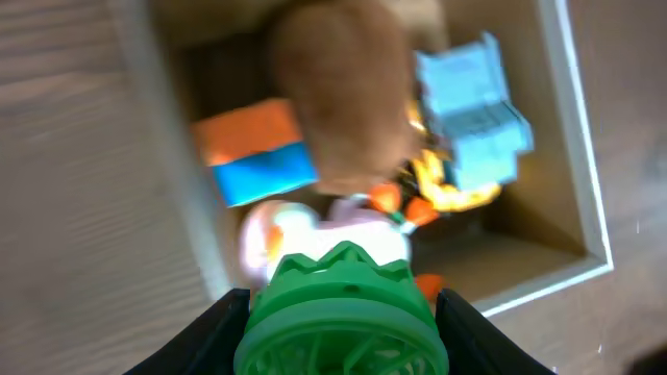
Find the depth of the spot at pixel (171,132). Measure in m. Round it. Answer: The depth is 0.23 m.
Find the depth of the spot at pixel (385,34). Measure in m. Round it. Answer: The depth is 0.17 m.
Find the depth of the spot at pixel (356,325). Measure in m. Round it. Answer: The depth is 0.07 m.
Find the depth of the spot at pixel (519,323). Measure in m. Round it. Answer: The depth is 0.28 m.
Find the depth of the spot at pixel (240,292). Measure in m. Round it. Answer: The depth is 0.09 m.
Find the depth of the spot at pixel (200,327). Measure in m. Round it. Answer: The depth is 0.07 m.
